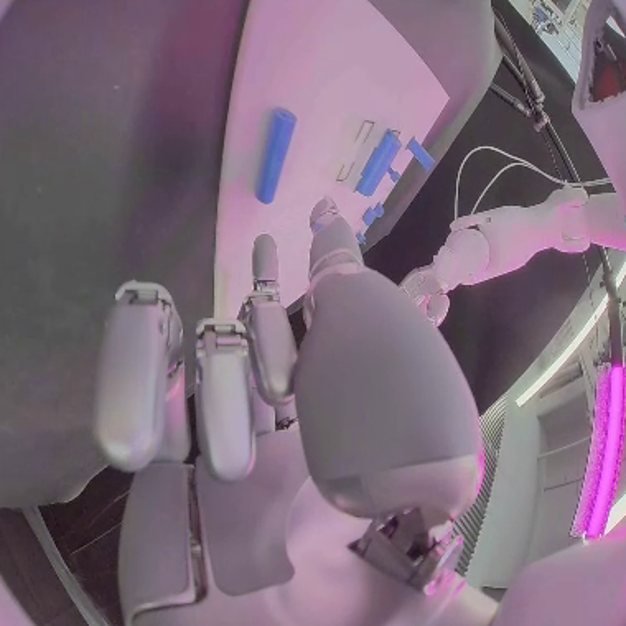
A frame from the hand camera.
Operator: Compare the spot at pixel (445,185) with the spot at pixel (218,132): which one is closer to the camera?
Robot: The spot at pixel (218,132)
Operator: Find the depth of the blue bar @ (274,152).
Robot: 11.2 centimeters
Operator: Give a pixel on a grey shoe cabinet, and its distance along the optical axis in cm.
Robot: No grey shoe cabinet in view
